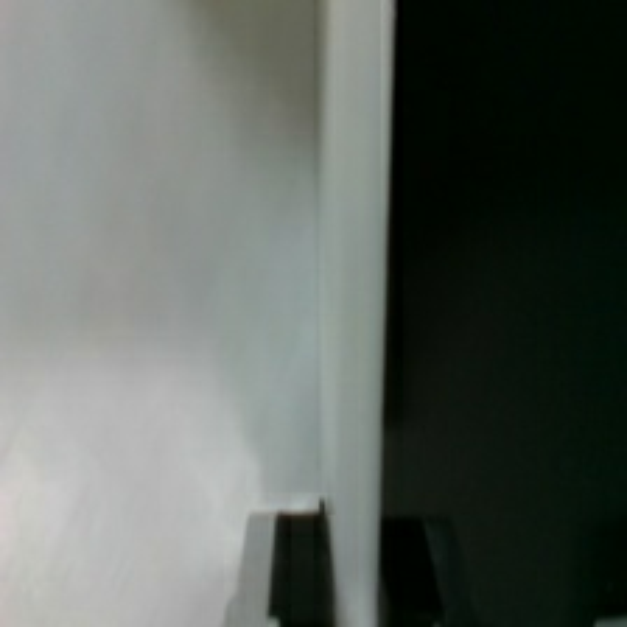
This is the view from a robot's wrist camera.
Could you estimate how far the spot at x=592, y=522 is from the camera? Around 4.4 in
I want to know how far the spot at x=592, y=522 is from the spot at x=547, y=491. Around 0.6 in
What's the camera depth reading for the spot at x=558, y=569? Around 4.5 in
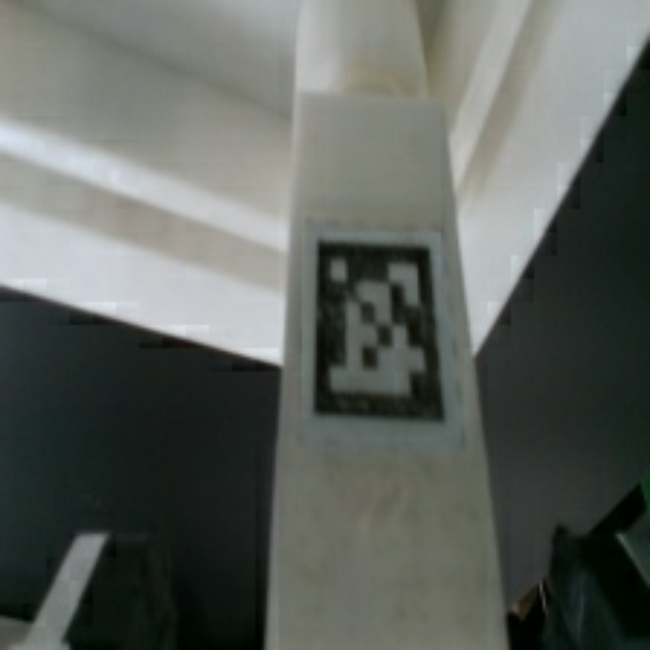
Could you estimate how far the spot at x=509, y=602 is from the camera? Around 12.7 in
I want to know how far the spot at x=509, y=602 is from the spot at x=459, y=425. Around 11.6 in
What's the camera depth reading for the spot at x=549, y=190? Around 4.6 in
